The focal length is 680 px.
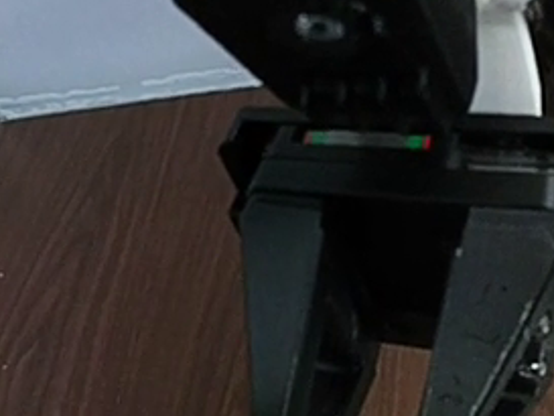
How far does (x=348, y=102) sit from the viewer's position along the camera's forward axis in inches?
4.25

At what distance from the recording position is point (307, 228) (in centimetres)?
14.2

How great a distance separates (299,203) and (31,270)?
49.1 centimetres

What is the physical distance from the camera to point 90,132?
689mm

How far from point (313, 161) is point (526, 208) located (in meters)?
0.048

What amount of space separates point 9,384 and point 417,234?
45.2cm

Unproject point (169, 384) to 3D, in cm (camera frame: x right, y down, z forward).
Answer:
(-7.5, 12.5, 46.8)

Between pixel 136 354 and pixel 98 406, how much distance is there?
0.161 ft

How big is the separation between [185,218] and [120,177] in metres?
0.099

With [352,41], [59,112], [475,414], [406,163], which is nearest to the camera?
[352,41]

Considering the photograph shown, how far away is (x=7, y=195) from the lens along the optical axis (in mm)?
662

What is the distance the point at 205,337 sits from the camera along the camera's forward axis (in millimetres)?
485

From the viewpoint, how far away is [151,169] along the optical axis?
24.46 inches

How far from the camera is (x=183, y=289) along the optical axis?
521 mm

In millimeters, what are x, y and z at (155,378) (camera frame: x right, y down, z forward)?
(-86, 122, 473)

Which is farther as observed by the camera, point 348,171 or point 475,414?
point 348,171

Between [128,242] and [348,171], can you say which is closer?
[348,171]

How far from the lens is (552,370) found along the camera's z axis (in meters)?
0.155

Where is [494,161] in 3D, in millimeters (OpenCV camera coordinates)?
(46, -9, 140)

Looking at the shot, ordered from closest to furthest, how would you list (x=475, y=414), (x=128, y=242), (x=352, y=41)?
(x=352, y=41) → (x=475, y=414) → (x=128, y=242)

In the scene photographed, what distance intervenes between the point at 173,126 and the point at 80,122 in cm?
12.4

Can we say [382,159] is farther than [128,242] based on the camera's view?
No

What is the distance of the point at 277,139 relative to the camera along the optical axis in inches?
6.27
